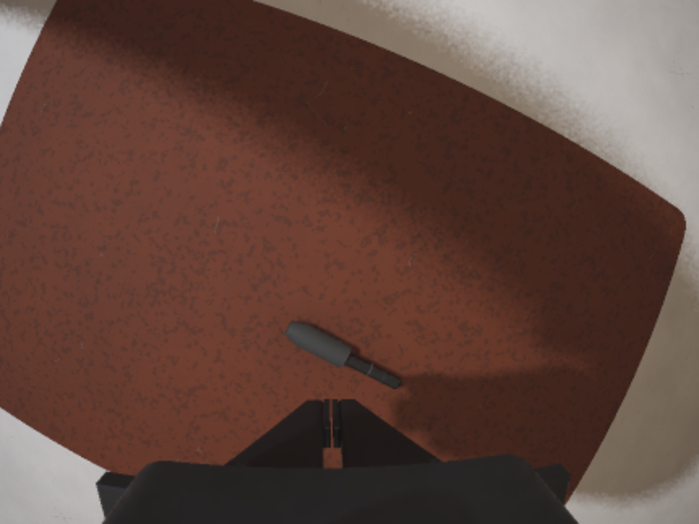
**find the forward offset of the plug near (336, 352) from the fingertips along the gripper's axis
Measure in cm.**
approximately 6.6 cm

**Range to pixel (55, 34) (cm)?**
approximately 20.2 cm

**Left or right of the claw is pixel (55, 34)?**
left

